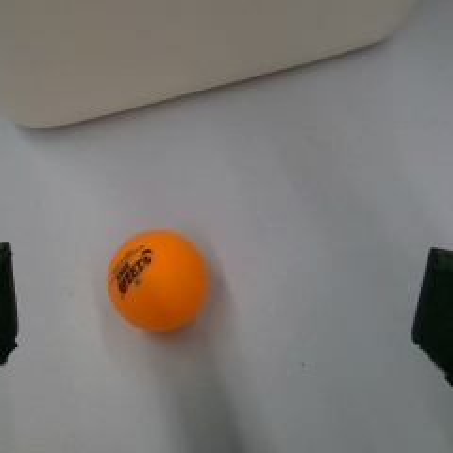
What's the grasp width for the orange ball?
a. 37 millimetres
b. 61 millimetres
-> a. 37 millimetres
